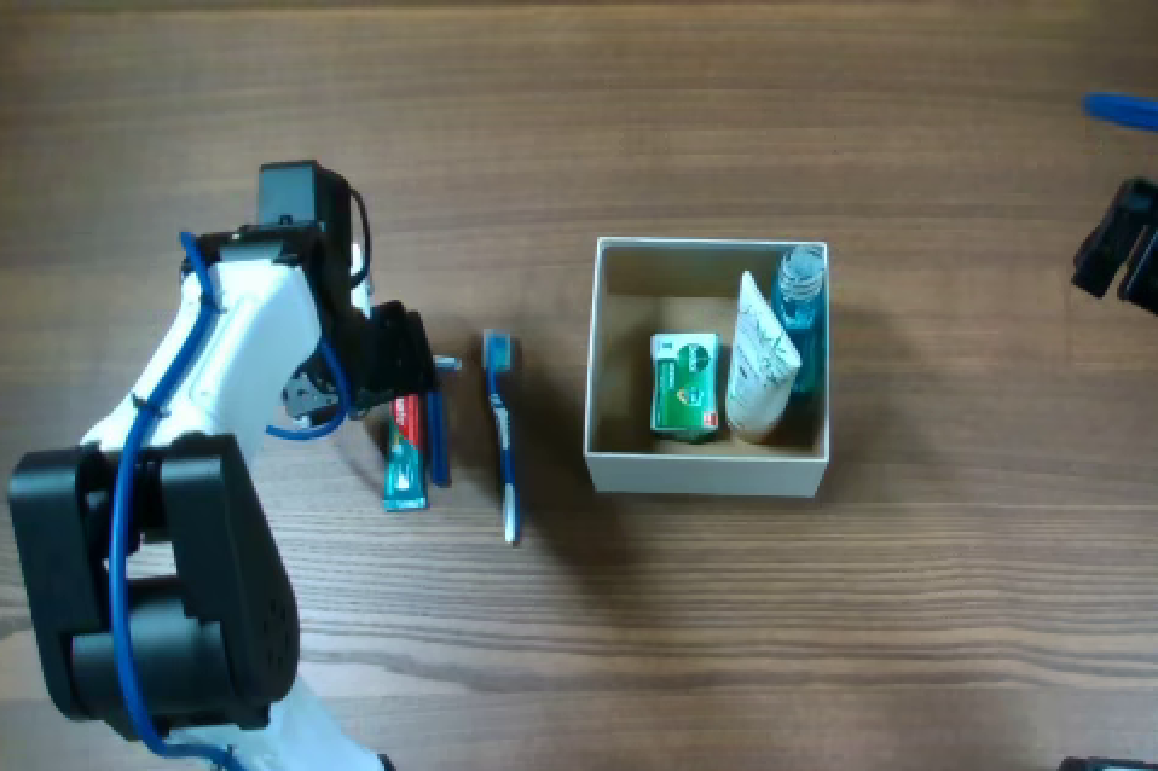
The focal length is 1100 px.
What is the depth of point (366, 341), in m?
0.769
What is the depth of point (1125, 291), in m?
0.607
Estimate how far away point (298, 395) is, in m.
0.811
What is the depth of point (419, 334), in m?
0.850
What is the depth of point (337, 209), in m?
0.744
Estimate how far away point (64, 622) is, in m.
0.466
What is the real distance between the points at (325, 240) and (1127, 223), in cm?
47.4
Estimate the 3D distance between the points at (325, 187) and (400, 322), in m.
0.121
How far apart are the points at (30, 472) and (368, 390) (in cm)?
35.6
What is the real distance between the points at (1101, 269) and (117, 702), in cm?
54.9
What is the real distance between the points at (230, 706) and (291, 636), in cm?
4.1
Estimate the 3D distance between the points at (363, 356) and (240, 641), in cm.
33.6
